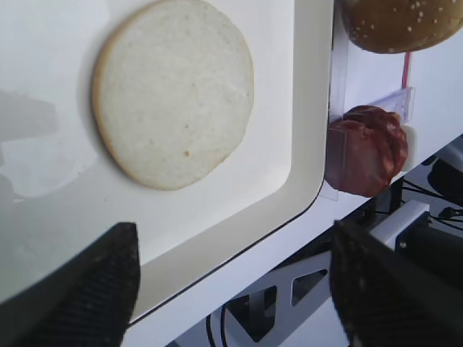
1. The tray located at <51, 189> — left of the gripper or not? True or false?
true
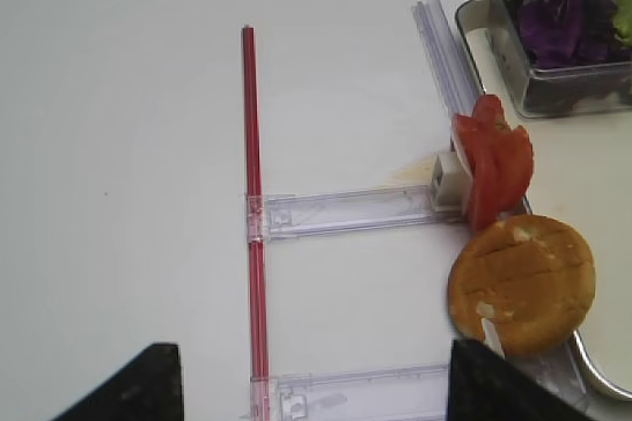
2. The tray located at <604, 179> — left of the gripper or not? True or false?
false
